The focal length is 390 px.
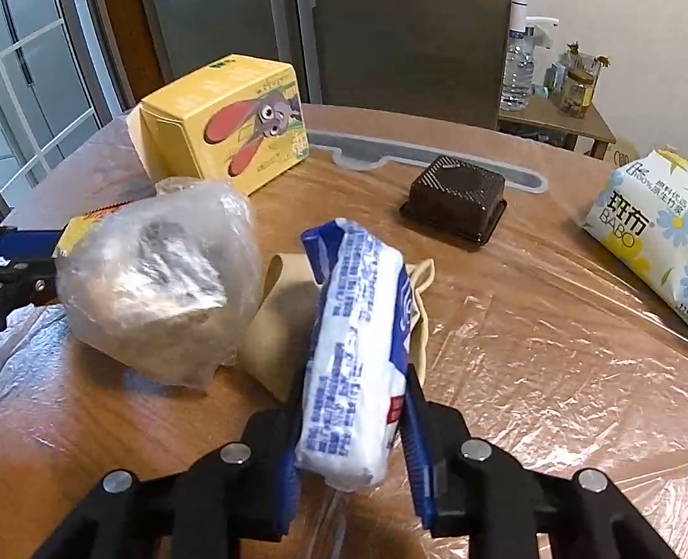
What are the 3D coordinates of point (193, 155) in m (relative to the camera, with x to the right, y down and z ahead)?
(-0.088, -0.073, 0.208)

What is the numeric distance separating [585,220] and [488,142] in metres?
0.110

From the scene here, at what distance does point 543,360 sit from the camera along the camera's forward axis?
0.161 metres

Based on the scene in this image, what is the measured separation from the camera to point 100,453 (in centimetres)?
14.6

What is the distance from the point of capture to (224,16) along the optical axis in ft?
2.465

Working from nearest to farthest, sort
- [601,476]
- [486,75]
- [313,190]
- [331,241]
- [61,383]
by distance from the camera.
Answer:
[601,476], [331,241], [61,383], [313,190], [486,75]

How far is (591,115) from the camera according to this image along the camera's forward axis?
3.753 ft

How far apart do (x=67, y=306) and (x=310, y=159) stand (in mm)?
203

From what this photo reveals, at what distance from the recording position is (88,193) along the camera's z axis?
29.1 cm

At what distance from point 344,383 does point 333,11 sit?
87.3 cm

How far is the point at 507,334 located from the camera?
172mm

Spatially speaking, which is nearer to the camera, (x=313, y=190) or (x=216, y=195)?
(x=216, y=195)

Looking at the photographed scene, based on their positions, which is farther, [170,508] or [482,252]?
[482,252]

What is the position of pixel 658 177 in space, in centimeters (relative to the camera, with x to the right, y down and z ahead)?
(18.1, -6.0, 16.4)

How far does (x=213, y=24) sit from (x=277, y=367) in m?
0.972

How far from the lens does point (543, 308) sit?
0.179 meters

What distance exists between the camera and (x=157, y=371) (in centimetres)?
13.6

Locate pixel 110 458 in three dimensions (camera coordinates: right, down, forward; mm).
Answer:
(-111, 83, 145)

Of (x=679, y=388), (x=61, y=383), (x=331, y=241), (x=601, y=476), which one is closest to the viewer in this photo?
(x=601, y=476)

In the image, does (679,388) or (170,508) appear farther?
(679,388)

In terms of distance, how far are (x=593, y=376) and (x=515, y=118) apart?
1.228 meters

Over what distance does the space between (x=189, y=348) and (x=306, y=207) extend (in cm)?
13.3

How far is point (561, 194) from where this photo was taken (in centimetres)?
23.7
